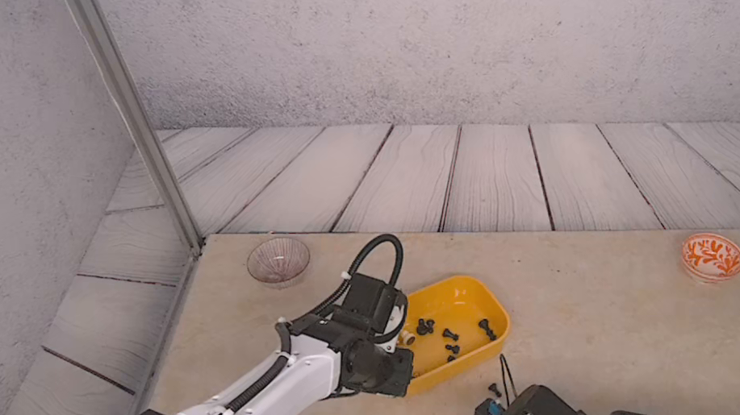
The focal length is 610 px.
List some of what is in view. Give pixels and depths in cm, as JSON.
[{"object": "purple patterned glass bowl", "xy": [278, 259], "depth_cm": 116.7}, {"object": "orange patterned ceramic bowl", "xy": [712, 259], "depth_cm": 116.6}]
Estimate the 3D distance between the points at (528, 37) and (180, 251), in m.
0.801
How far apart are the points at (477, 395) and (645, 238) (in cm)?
50.4
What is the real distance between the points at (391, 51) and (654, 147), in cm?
50.5
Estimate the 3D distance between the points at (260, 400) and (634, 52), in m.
0.799
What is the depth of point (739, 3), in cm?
92.2
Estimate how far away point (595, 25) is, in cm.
94.8
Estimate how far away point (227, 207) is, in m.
1.218
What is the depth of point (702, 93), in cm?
103.2
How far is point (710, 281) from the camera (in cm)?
111.8
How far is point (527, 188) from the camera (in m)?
1.191
